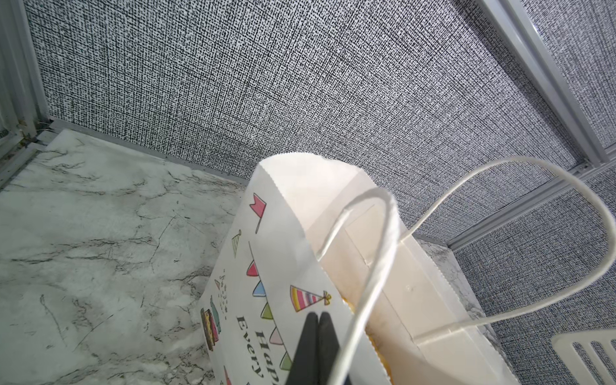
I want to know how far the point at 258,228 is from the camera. about 5.3in
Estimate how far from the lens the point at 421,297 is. about 6.6in
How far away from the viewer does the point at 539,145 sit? about 22.2in
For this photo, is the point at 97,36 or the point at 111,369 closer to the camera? the point at 111,369
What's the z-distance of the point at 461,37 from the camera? about 14.7in
